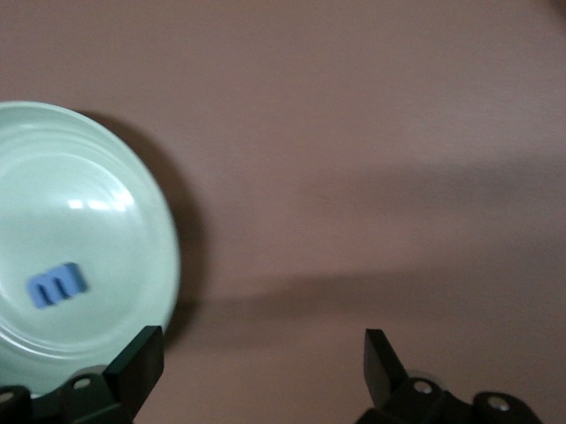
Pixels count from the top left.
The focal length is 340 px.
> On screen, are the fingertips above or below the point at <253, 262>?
Below.
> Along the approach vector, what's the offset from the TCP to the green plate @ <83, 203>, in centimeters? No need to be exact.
8 centimeters.
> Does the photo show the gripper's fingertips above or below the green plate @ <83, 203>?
Below.
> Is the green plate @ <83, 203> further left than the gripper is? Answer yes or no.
Yes.
